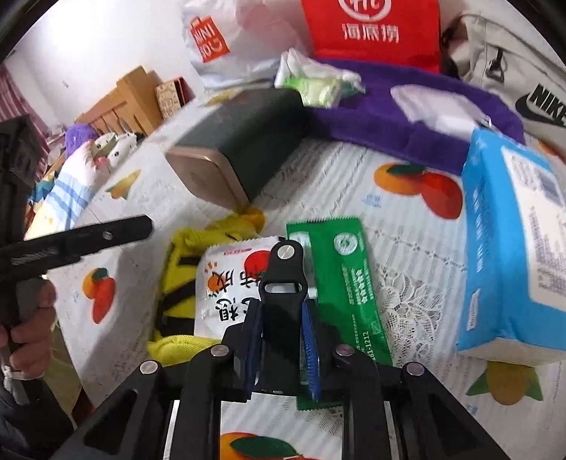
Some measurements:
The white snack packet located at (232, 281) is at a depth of 5.3 inches.
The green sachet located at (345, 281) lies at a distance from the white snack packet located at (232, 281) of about 2.7 inches.
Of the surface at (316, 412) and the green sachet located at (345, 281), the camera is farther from the green sachet located at (345, 281).
